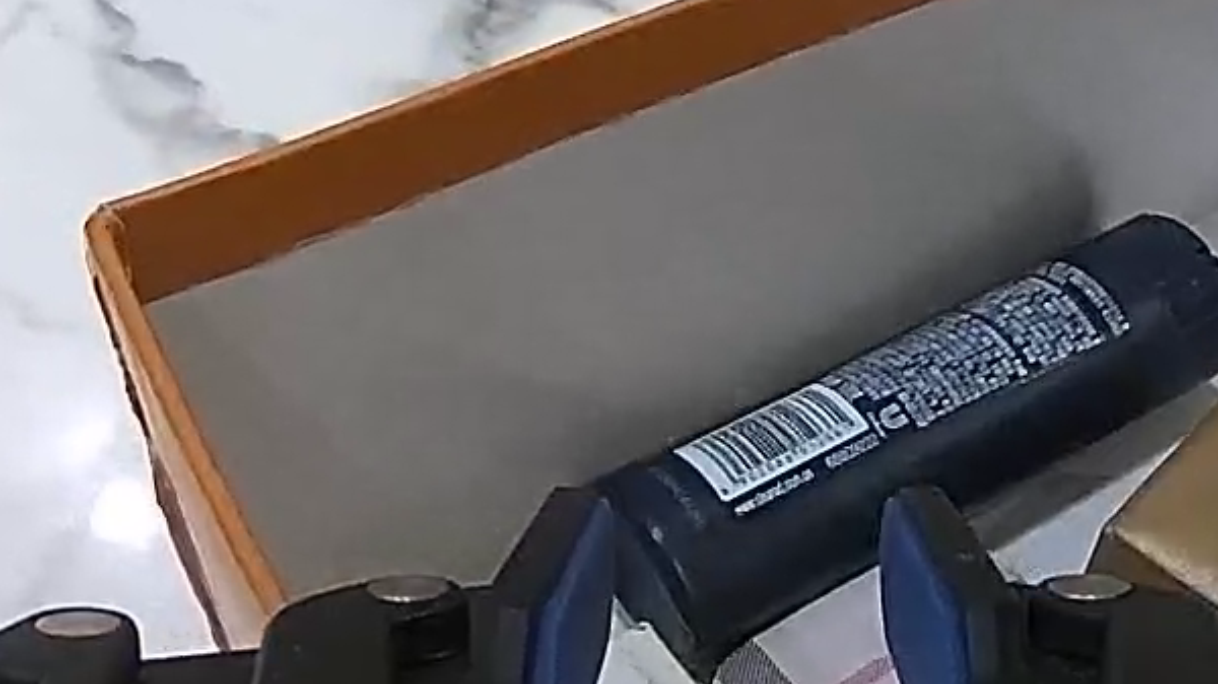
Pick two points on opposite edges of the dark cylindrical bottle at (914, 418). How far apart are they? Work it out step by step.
Actual size ≈ 3.3 cm
Edges: (873, 349), (967, 505)
Size in pixels = sqrt((967 - 873)^2 + (505 - 349)^2) = 182 px
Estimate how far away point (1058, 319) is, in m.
0.283
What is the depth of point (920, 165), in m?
0.269
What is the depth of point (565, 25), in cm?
40.4
